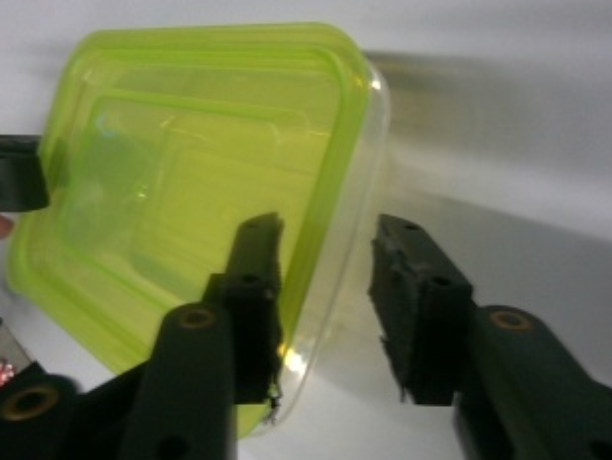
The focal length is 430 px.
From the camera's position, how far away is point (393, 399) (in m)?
0.134

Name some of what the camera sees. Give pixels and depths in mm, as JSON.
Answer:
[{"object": "container", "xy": [193, 163], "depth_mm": 164}]

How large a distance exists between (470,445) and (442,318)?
0.063ft

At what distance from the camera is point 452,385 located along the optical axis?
0.240 feet

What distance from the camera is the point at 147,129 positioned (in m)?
0.173

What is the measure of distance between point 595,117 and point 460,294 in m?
0.081

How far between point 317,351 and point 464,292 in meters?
0.089

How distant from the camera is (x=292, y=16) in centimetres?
18.2

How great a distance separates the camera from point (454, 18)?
143 millimetres

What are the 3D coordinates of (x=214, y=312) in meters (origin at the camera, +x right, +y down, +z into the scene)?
(-0.014, 0.013, 0.066)

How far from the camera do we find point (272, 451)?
0.506 feet

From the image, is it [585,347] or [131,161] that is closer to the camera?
[585,347]

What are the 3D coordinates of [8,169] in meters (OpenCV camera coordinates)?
(-0.116, -0.024, 0.161)

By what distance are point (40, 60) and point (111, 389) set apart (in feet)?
1.128

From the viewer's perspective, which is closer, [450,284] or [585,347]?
[450,284]

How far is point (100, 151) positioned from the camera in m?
0.179

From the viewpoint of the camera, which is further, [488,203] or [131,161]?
[131,161]

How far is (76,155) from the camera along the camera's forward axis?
18.1 cm
